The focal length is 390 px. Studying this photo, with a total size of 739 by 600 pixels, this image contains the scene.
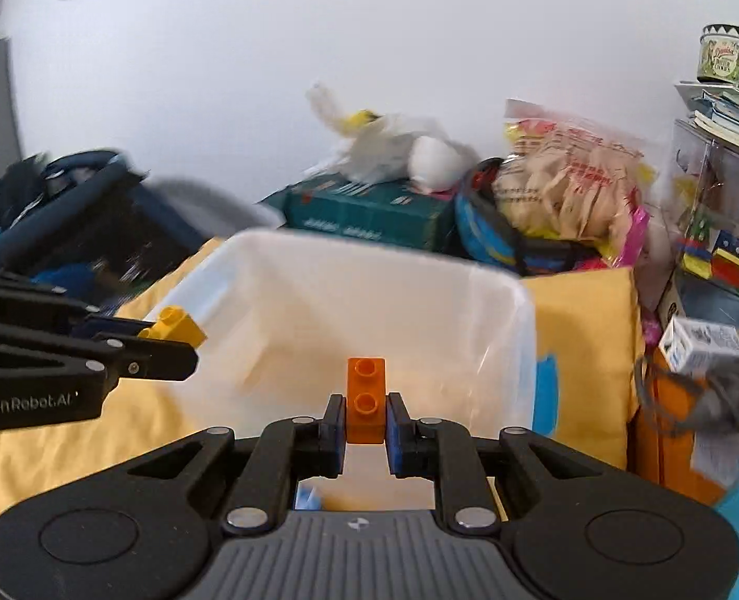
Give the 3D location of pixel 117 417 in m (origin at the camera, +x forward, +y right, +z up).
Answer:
(0.322, -0.255, -0.116)

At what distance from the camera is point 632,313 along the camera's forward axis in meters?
0.347

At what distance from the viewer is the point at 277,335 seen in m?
0.412

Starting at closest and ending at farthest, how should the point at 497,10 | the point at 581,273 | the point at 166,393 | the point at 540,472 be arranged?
the point at 540,472 < the point at 166,393 < the point at 581,273 < the point at 497,10

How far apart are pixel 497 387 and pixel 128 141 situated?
1249mm

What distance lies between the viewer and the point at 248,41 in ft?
2.212

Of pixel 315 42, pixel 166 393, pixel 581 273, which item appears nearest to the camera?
pixel 166 393

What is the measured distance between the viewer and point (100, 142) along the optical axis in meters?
1.047

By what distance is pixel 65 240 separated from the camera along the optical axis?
19.05 inches

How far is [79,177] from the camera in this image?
0.848 m

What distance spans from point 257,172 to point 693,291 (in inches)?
35.45

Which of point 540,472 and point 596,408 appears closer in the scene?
point 540,472

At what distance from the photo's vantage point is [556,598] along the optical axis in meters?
0.036

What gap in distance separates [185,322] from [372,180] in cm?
52.8

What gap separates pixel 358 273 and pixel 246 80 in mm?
663

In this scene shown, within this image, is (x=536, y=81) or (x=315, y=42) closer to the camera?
(x=536, y=81)

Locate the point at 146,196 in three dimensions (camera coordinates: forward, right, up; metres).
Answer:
(0.694, -0.462, 0.220)

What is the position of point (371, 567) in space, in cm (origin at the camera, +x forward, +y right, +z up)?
(4.5, 0.0, -3.7)

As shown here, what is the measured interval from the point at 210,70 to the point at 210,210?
0.401 m

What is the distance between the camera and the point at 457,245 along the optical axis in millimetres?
569

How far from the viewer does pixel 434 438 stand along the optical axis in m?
0.096

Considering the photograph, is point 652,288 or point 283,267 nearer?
point 283,267

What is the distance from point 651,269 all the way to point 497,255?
0.253 meters
